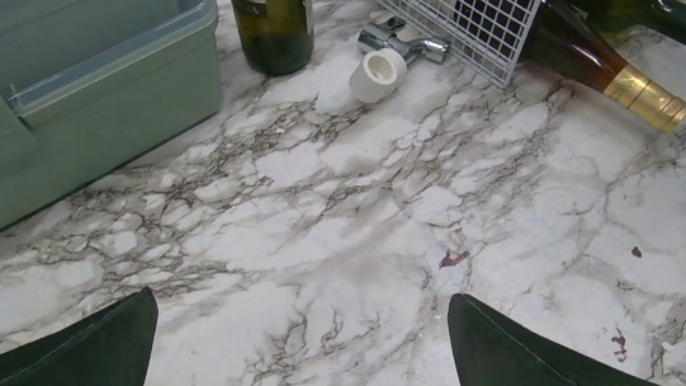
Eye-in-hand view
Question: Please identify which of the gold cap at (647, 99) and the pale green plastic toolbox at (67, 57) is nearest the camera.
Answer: The pale green plastic toolbox

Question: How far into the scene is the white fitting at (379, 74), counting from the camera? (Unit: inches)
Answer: About 17.6 in

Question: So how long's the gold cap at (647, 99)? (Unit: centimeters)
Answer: About 6.2 cm

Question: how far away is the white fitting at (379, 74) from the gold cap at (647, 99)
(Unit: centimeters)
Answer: About 22.6 cm

